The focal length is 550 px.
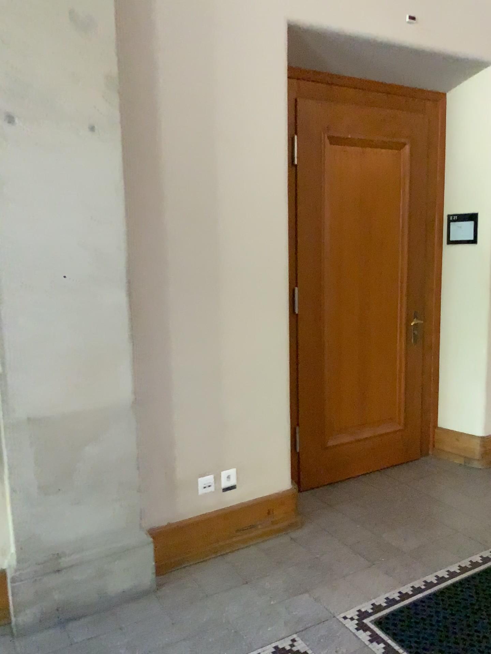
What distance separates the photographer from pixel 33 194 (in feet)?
6.94

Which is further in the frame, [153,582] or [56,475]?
[153,582]

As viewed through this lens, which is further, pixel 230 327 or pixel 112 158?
pixel 230 327

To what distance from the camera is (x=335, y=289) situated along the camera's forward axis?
3.45 m

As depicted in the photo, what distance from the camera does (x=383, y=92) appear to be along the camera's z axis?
3471mm

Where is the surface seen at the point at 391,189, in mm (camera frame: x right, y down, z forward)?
(960, -856, 3592)

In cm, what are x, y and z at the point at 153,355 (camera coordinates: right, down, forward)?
(-43, 17, 258)

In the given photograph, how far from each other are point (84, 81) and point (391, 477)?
2954mm

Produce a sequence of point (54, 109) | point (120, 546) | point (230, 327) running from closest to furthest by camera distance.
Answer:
point (54, 109) → point (120, 546) → point (230, 327)

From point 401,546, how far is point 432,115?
268cm

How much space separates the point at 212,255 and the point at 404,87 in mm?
1880

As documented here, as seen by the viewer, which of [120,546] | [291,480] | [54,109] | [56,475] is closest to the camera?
[54,109]

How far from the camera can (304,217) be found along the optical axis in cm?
329

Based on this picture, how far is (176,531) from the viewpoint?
2699mm

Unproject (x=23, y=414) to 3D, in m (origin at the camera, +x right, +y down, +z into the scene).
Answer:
(-0.88, 0.38, 2.19)

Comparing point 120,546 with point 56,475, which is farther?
point 120,546

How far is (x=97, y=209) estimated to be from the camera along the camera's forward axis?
2.25 metres

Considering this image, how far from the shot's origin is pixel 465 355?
12.6 feet

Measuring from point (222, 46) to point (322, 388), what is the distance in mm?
2031

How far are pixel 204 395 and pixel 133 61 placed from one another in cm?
157

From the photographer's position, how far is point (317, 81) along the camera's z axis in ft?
10.6

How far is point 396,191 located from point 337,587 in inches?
95.0

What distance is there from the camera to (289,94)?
10.2 ft
